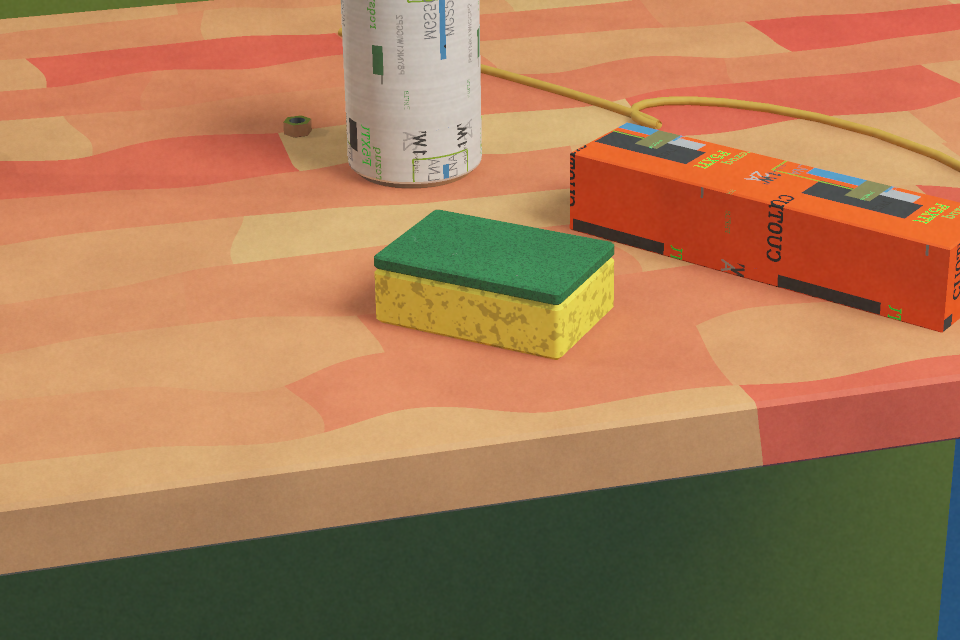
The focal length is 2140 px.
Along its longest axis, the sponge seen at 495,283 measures 103 millimetres.
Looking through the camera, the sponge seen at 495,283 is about 865 millimetres away.
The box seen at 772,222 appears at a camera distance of 916 millimetres.
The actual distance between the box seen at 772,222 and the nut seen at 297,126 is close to 288 millimetres.
